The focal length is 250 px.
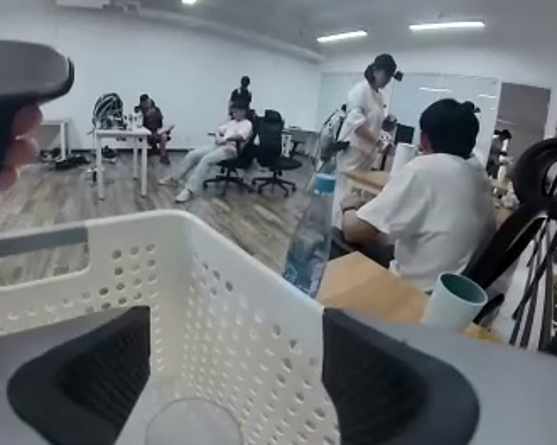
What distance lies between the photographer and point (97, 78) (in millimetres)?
3502

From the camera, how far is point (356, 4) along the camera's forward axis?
160.10 inches

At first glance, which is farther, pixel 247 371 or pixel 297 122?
pixel 297 122

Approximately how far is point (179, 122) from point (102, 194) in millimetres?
2968

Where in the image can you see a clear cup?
(191,442)

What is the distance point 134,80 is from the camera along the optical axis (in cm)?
393.2

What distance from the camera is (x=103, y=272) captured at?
18.3cm

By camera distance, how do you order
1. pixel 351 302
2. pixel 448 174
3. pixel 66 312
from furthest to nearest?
pixel 448 174
pixel 351 302
pixel 66 312

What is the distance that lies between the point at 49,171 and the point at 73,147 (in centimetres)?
107.4

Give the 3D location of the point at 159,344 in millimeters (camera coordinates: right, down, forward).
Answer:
(-121, 135, 246)

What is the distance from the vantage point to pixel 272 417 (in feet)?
0.575

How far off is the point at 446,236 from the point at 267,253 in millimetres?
1537

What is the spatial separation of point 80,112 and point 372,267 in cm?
522.5

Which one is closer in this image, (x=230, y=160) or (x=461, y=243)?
(x=461, y=243)

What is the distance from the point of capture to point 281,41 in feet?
16.630

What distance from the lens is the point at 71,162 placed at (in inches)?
124.19

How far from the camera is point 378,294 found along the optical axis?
0.528m

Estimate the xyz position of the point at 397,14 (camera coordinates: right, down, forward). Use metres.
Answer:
(2.696, -4.197, 4.206)
